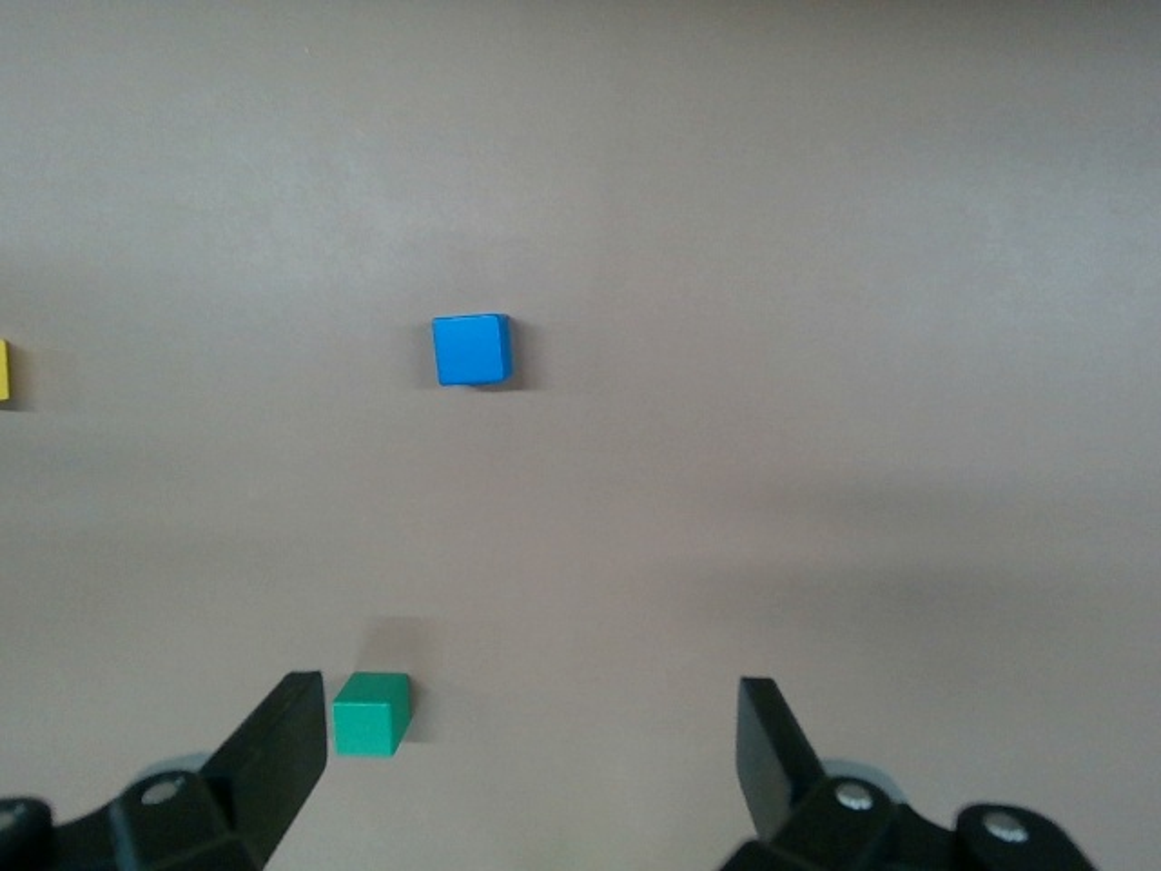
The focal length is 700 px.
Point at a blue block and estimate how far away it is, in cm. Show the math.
Location: (472, 349)
Endpoints: (435, 353), (512, 348)
Size in the image = √((512 − 435)² + (353 − 348)²) = 77 px
Physical size ≈ 5.7 cm
Depth = focal length × physical size / size in the image = 700 × 5.7 / 77 = 51.8 cm
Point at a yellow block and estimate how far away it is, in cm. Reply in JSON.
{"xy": [2, 371], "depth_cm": 57.5}
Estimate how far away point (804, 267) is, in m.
0.541
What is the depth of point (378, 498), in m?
0.587
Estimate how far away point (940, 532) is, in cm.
57.4
